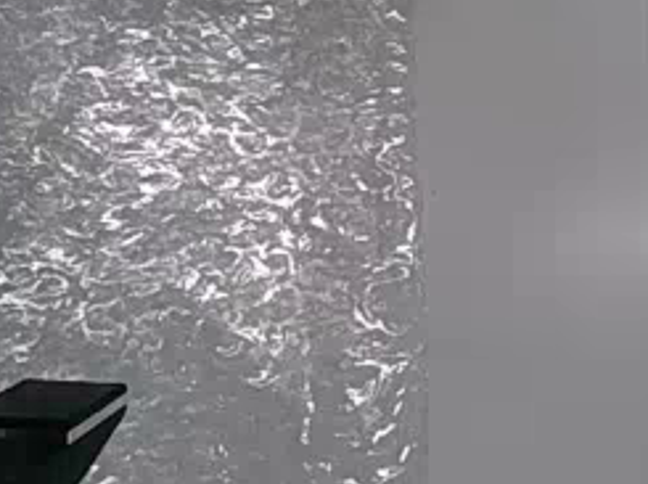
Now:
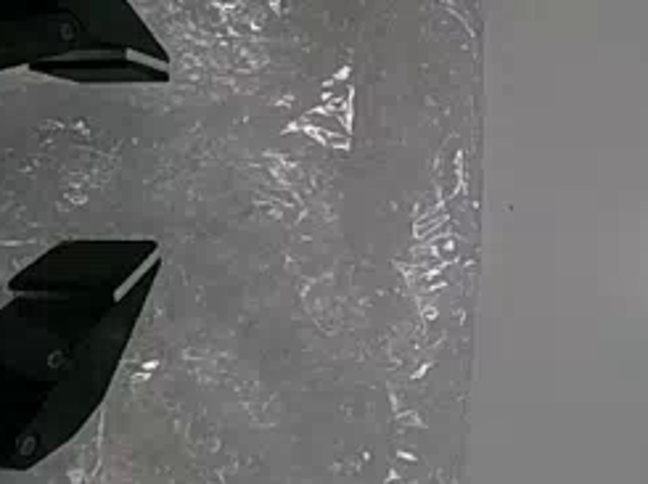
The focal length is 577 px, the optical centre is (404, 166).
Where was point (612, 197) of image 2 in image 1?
[519, 179]
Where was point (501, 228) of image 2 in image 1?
[428, 209]
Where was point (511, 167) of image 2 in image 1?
[436, 158]
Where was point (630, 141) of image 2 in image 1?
[534, 132]
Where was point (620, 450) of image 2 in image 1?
[528, 382]
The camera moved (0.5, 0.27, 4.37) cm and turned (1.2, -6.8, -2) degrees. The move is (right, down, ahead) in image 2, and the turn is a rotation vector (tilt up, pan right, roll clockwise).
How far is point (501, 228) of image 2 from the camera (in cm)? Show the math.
Same point in image 1: (428, 209)
Lens distortion: small
Without the rotation = (428, 209) rotated by (-1.2, 6.8, 2) degrees = (496, 224)
Disparity in x = 496 − 501 = -5 px, too small to triangulate
Estimated depth ≈ 22.5 cm
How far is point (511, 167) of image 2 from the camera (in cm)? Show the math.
Same point in image 1: (436, 158)
Lens distortion: small
Without the rotation = (436, 158) rotated by (-1.2, 6.8, 2) degrees = (506, 172)
Disparity in x = 506 − 511 = -5 px, too small to triangulate
Estimated depth ≈ 23.7 cm
